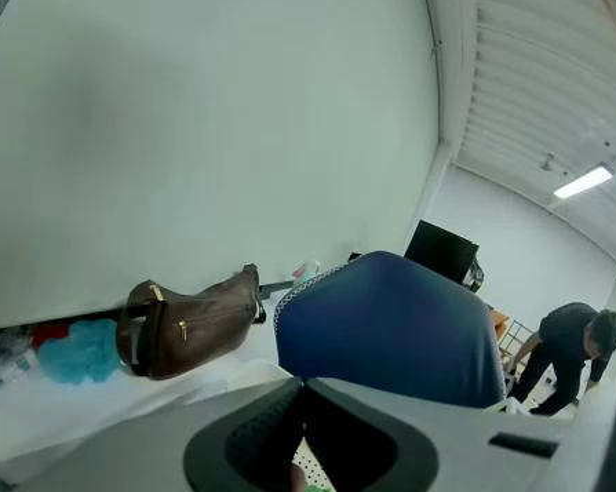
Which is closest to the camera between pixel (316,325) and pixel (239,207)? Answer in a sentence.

It's pixel (316,325).

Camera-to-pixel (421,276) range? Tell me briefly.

37.2 cm.

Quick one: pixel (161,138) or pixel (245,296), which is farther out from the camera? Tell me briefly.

Pixel (245,296).

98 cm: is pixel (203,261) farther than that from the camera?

no

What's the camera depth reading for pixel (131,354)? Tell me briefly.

Roughly 29.8 cm.

